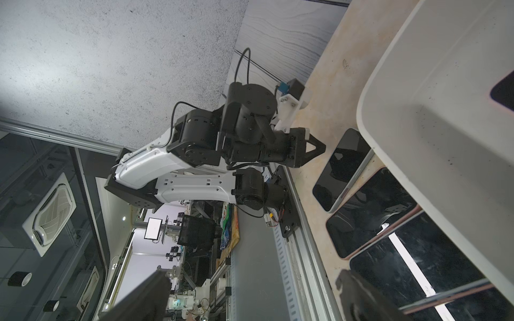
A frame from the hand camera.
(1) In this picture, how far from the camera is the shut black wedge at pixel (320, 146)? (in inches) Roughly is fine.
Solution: 14 in
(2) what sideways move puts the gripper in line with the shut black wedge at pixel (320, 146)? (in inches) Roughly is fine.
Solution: 5 in to the right
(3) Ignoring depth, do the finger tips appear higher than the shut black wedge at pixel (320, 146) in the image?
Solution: no
